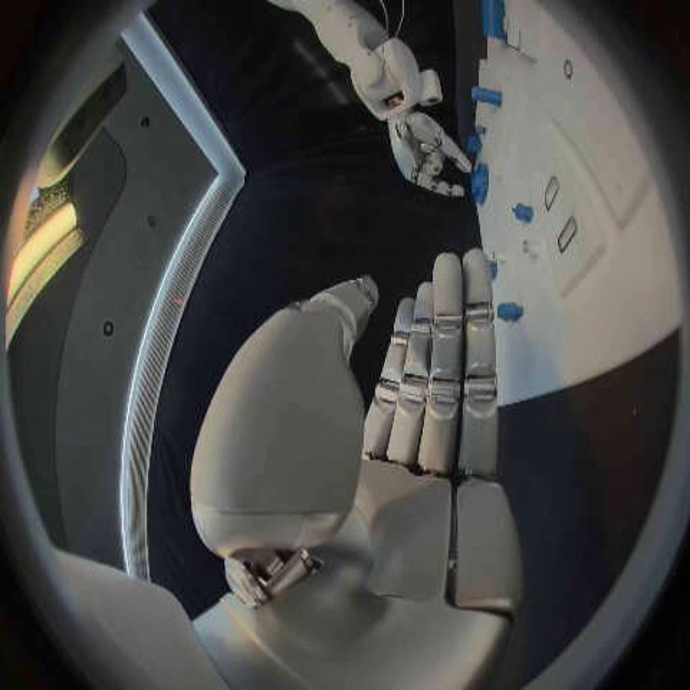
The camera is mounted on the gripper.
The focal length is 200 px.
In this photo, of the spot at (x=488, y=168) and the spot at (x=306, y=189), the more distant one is the spot at (x=306, y=189).
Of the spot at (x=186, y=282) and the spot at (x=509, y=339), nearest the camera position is the spot at (x=509, y=339).
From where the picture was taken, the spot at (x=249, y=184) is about 128 cm away.
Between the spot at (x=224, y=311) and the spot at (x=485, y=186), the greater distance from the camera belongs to the spot at (x=224, y=311).
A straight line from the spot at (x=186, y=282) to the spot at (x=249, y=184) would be 81 cm long.
